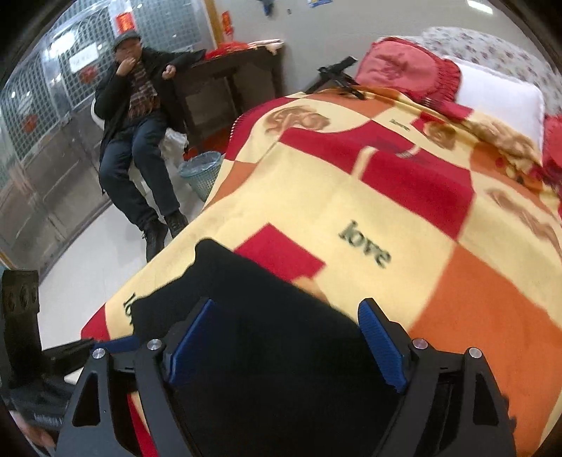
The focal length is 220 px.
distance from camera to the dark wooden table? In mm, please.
1736 millimetres.
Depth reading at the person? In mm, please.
826 millimetres.
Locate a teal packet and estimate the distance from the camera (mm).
Can't see any teal packet.
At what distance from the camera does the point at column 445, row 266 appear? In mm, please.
151 millimetres.
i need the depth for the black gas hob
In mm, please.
Not in view.
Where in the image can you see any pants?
column 266, row 299
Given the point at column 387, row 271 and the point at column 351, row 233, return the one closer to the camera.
The point at column 387, row 271.
